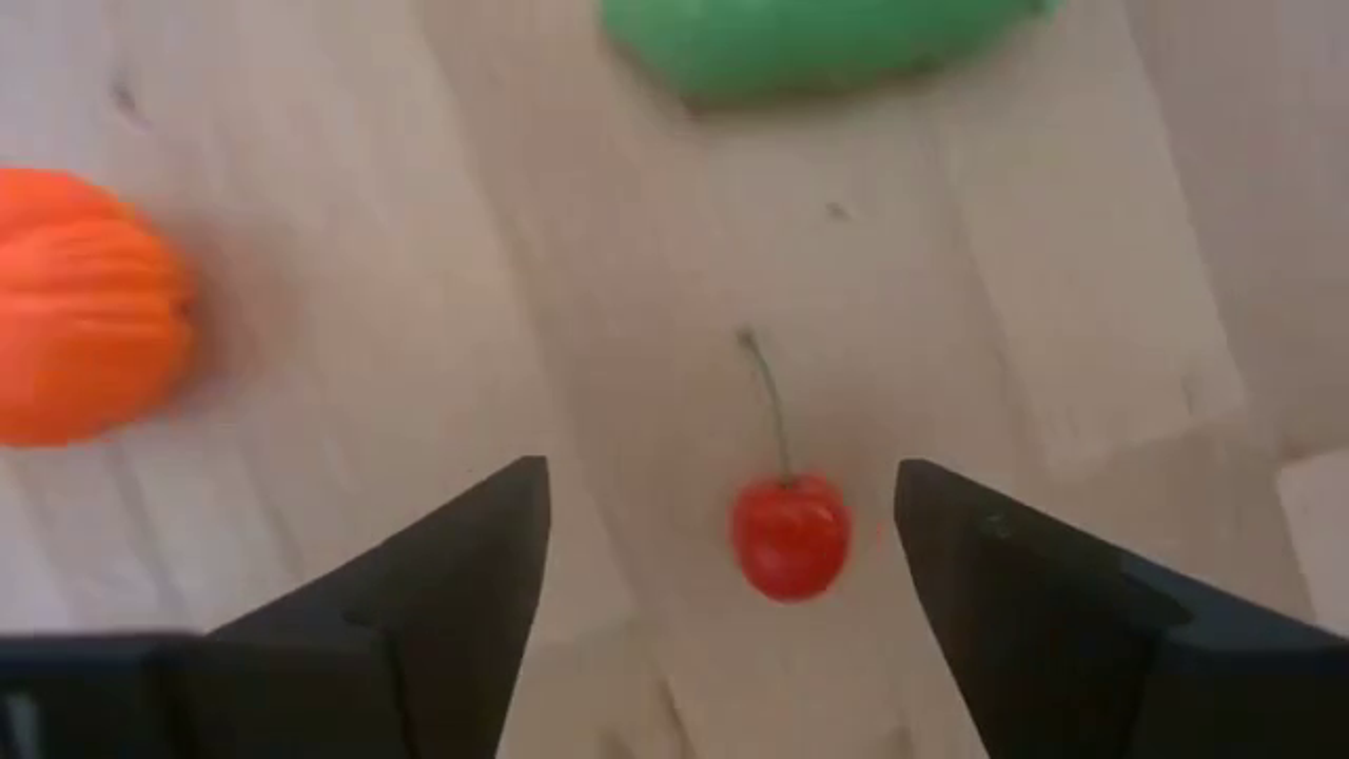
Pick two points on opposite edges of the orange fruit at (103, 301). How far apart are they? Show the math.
Actual span ≈ 4.5 cm
Opposite edges: (103, 188), (103, 433)
Span in pixels = 433 - 188 = 245 px
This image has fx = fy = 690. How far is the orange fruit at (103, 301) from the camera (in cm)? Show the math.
Distance from the camera = focal length * actual span / span in pixels = 690 * 4.5 / 245 = 12.7 cm
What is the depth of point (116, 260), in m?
0.122
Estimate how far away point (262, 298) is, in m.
0.153
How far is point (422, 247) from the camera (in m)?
0.151
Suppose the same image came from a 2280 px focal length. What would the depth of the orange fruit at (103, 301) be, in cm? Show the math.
Distance from the camera = focal length * actual span / span in pixels = 2280 * 4.5 / 245 = 41.9 cm
